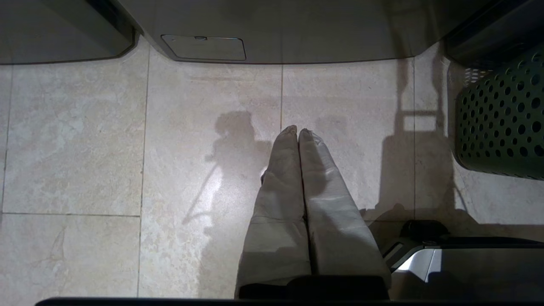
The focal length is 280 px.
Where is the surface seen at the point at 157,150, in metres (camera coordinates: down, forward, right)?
(-0.010, 0.680, -0.278)

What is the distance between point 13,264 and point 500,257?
102.0cm

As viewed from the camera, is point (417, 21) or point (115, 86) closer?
point (417, 21)

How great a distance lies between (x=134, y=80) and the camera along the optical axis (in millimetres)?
686

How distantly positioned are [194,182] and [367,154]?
42.4 cm

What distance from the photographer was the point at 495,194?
2.216ft

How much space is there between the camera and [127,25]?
0.636m

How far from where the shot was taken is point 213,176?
2.226ft

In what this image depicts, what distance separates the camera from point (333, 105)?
689 mm

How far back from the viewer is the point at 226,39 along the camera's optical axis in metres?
0.551

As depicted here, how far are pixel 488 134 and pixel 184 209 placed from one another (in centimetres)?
67.9

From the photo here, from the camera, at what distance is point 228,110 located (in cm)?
68.7

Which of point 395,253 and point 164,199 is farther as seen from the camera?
point 164,199

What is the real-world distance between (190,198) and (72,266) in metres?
0.332

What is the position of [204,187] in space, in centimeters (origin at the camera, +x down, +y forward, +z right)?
(7.9, 67.7, -16.4)

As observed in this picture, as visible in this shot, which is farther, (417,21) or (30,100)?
(30,100)

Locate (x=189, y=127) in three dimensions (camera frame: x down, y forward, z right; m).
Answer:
(-0.065, 0.684, -0.201)

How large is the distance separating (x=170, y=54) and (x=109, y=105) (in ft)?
0.663

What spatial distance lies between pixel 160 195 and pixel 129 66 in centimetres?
32.6

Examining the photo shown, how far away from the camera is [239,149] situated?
682 millimetres

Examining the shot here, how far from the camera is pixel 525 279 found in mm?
432
